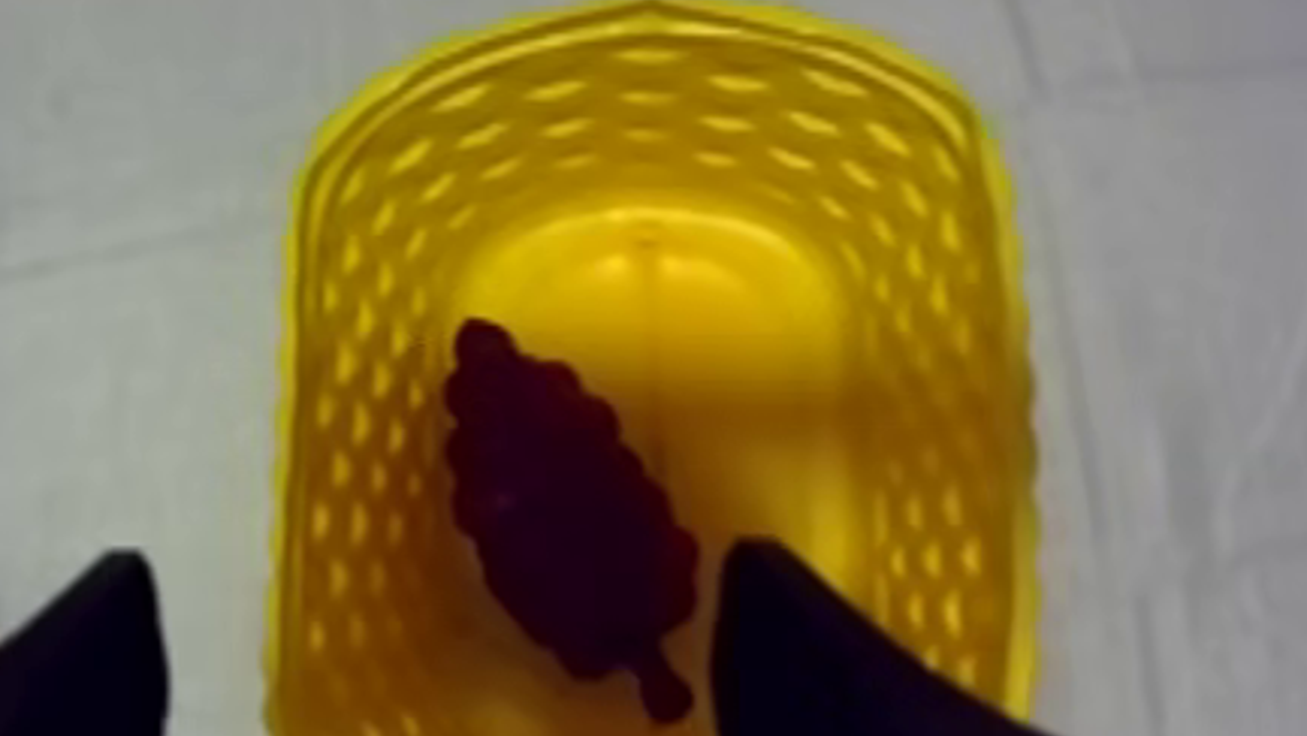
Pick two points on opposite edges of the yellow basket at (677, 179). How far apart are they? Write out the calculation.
True size ≈ 17.9 cm
Edge pixels: (284, 435), (1030, 444)
Apparent size = √((1030 − 284)² + (444 − 435)²) = 746 px
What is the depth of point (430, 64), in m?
0.289
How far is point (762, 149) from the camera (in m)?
0.345
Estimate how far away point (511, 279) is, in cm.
38.0
